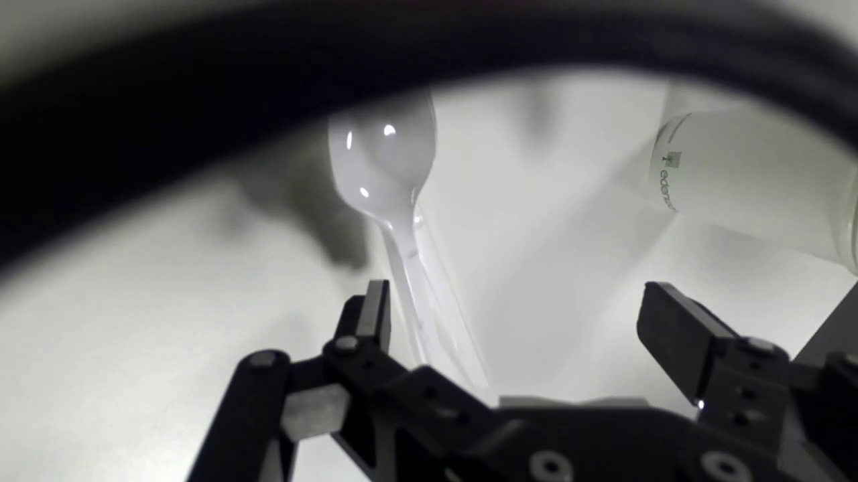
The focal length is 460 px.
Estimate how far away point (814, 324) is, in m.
0.44
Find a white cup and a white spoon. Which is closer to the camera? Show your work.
White cup: pixel (752, 173), depth ≈ 19.8 cm
White spoon: pixel (379, 134), depth ≈ 15.9 cm
Depths: 15.9 < 19.8
Closer: white spoon
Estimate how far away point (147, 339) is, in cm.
13.9
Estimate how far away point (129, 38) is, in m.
0.12
